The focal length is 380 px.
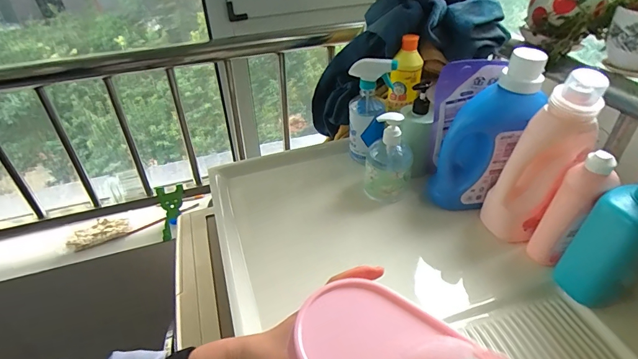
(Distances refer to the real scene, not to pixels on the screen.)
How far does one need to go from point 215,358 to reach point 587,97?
22.07 inches

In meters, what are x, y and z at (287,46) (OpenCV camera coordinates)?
(-0.081, -0.334, 0.951)

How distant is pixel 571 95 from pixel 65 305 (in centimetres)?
130.3

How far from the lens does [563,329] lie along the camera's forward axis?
538 millimetres

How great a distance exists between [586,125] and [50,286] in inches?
50.81

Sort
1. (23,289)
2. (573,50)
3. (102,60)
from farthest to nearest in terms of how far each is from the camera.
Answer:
(23,289) > (102,60) > (573,50)

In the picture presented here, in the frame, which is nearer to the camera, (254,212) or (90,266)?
(254,212)

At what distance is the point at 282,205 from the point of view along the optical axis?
2.598ft

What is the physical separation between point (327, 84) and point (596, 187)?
0.587m

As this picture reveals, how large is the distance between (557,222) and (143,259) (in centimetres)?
102.3

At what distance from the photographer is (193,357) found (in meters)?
0.335

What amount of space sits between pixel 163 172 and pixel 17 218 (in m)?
0.469

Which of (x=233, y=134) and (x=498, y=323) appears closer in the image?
(x=498, y=323)

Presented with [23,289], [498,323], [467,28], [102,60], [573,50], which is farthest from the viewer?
[23,289]

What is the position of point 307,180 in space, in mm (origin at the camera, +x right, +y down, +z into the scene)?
(-24, 2, 792)

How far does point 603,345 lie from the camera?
516mm

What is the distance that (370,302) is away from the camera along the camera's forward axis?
0.306 metres

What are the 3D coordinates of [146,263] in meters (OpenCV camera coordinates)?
(-0.501, 0.245, 1.098)

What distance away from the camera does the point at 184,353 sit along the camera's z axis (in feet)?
1.124

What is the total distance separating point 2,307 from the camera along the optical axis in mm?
1034

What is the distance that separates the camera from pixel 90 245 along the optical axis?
1081 mm

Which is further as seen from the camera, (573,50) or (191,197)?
(191,197)

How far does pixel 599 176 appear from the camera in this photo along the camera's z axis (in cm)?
50.8
